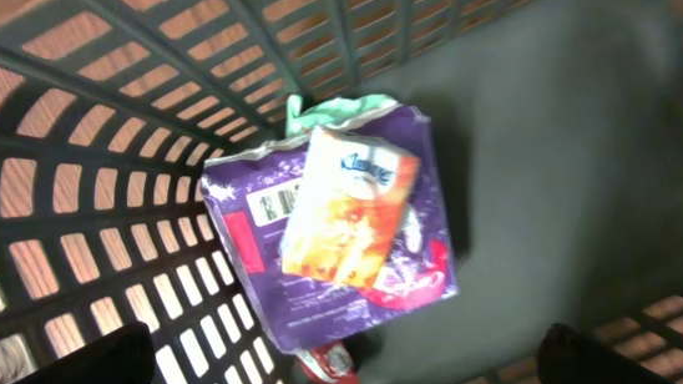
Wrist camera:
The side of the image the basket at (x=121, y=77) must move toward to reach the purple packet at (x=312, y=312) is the right.
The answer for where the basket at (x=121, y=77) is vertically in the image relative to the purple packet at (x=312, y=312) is up.
